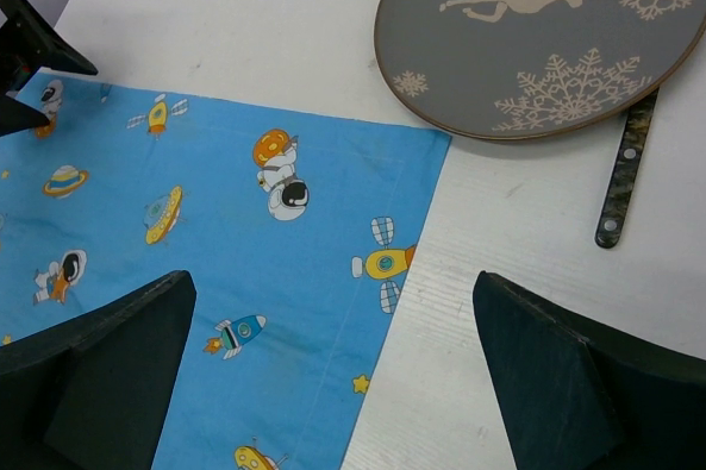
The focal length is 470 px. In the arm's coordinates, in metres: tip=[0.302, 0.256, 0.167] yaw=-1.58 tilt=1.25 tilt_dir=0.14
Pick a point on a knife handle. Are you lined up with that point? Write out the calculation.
Knife handle: pixel (639, 113)
Where the gripper would land if lowered vertically: (439, 336)
Gap right in the picture: about 0.132 m
Gap up in the picture: about 0.123 m
Picture right, in the arm's axes = (cos(yaw), sin(yaw)) = (cos(-1.58), sin(-1.58)) = (-0.009, -1.000)
Picture up, in the arm's axes = (-sin(yaw), cos(yaw)) = (1.000, -0.009)
Move = gap right * picture right + gap up * picture up = 0.132 * (-0.009, -1.000) + 0.123 * (1.000, -0.009) = (0.122, -0.133) m
New position = tip + move = (0.302, 0.256) + (0.122, -0.133) = (0.424, 0.123) m
Distance to move = sqrt(0.122^2 + (-0.133)^2) = 0.180 m
Lined up (within 0.02 m)? 0.180 >= 0.02, so no
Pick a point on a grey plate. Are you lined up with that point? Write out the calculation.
Grey plate: pixel (510, 42)
Where the gripper would land if lowered vertically: (439, 336)
Gap right in the picture: about 0.067 m
Gap up in the picture: about 0.196 m
Picture right, in the arm's axes = (cos(yaw), sin(yaw)) = (cos(-1.58), sin(-1.58)) = (-0.009, -1.000)
Picture up, in the arm's axes = (-sin(yaw), cos(yaw)) = (1.000, -0.009)
Move = gap right * picture right + gap up * picture up = 0.067 * (-0.009, -1.000) + 0.196 * (1.000, -0.009) = (0.195, -0.069) m
New position = tip + move = (0.302, 0.256) + (0.195, -0.069) = (0.497, 0.187) m
Distance to move = sqrt(0.195^2 + (-0.069)^2) = 0.207 m
Lined up (within 0.02 m)? 0.207 >= 0.02, so no
